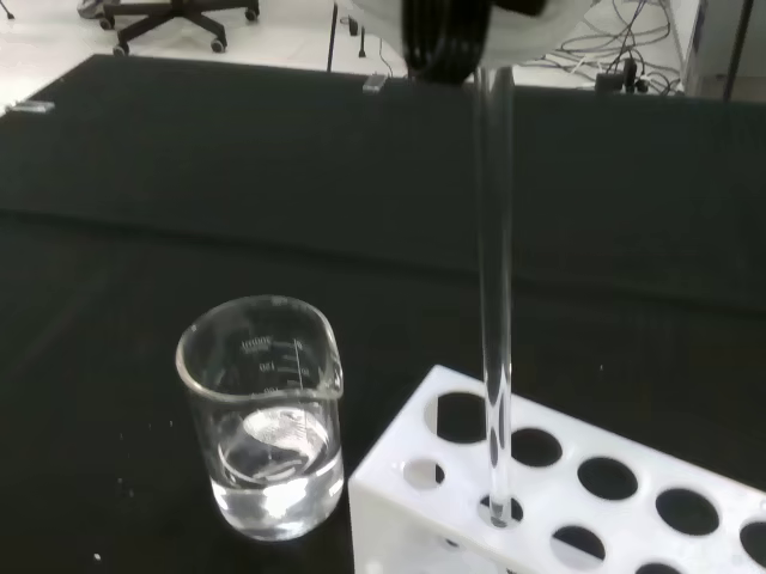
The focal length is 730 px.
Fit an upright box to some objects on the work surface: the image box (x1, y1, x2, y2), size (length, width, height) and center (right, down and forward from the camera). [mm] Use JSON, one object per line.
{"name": "glass beaker", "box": [176, 295, 344, 541], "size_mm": [64, 63, 99], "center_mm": [-53, 64, 344]}

